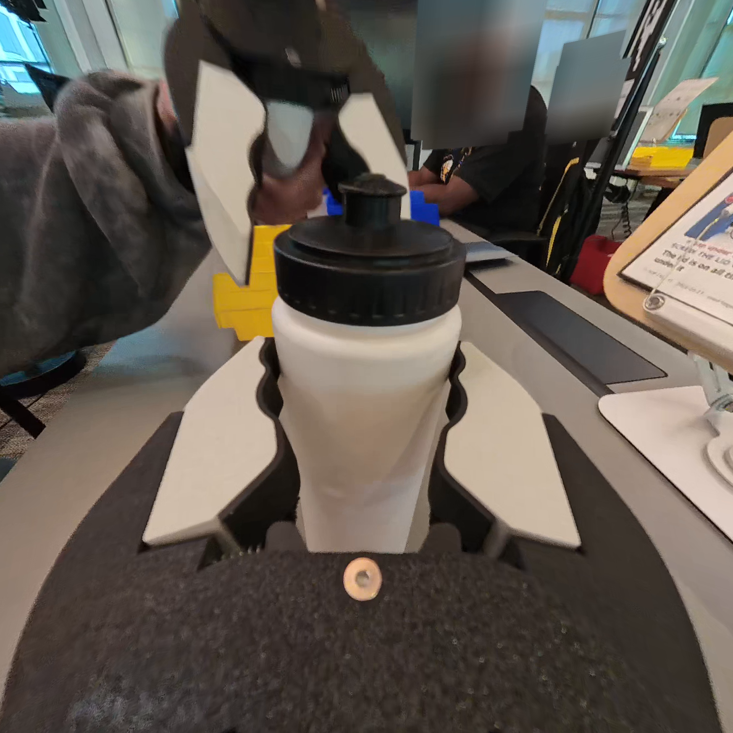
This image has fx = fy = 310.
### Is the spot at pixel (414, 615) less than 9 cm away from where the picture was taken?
yes

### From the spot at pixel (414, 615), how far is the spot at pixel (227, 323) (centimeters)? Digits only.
41

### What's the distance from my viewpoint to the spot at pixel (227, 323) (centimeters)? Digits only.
40

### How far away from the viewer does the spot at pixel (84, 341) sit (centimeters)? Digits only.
32

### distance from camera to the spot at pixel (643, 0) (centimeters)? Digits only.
385

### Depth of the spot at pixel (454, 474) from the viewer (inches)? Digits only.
3

